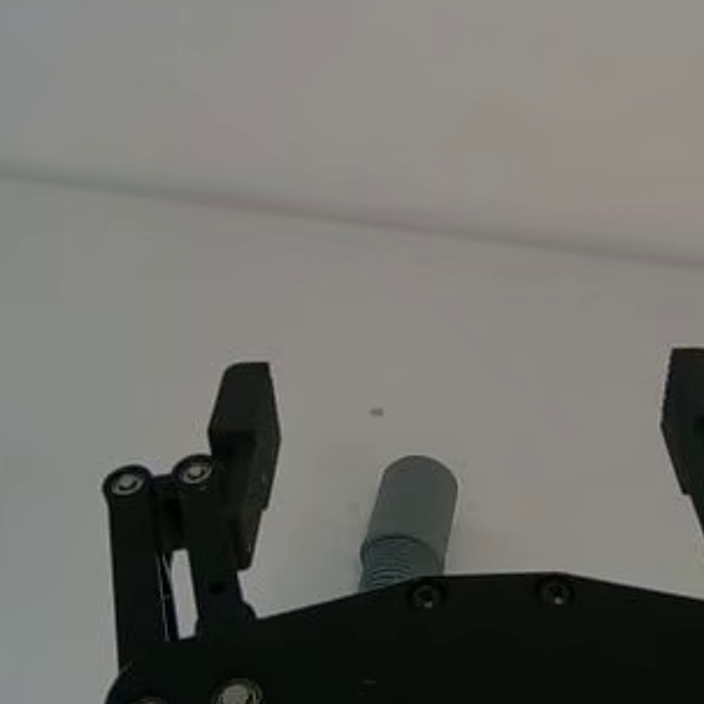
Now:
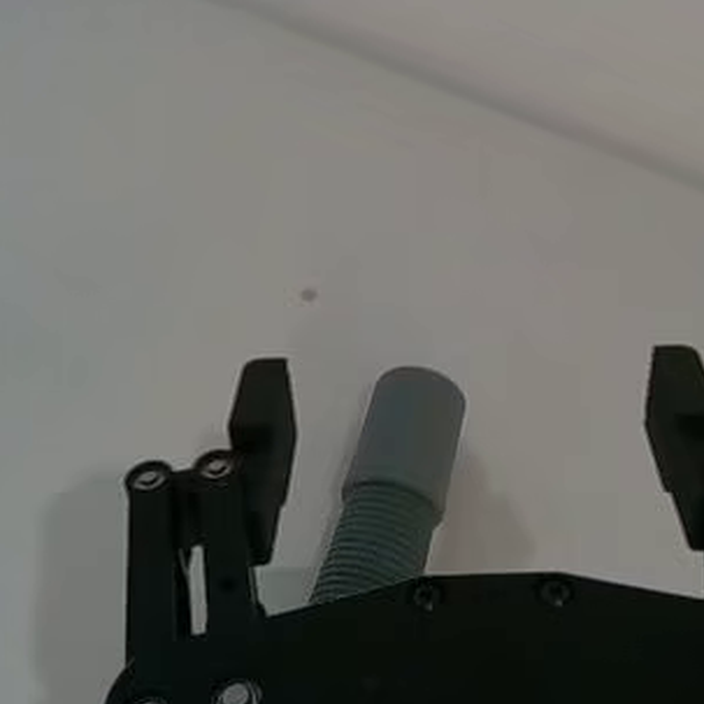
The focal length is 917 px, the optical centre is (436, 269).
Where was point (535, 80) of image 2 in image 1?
[502, 222]
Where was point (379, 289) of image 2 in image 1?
[417, 412]
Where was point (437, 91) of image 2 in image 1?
[425, 250]
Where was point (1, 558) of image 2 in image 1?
hidden
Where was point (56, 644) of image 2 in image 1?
out of view
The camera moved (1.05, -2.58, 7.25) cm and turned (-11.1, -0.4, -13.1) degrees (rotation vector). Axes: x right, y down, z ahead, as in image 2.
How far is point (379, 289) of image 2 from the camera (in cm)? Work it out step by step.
Same point in image 1: (417, 412)
Lens distortion: small
Corrected for the turn = (417, 412) rotated by (11.1, 0.4, 13.1) degrees = (412, 228)
Shift in y = 228 - 289 = -61 px
Pixels from centre = 228 - 269 = -41 px
Depth = (focal length × move down - pixels from centre × move ahead) / shift = (917 × (-2.58) - (-41) × 7.25) / (-61) = (-2365.86 - (-297.25)) / (-61) = -2068.61 / (-61) = 33.9 cm
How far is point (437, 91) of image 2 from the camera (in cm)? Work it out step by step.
Same point in image 1: (425, 250)
Lens distortion: small
Corrected for the turn = (425, 250) rotated by (11.1, 0.4, 13.1) degrees = (456, 70)
Shift in y = 70 - 91 = -21 px
Pixels from centre = 70 - 269 = -199 px
Depth = (focal length × move down - pixels from centre × move ahead) / shift = (917 × (-2.58) - (-199) × 7.25) / (-21) = (-2365.86 - (-1442.75)) / (-21) = -923.11 / (-21) = 44.0 cm
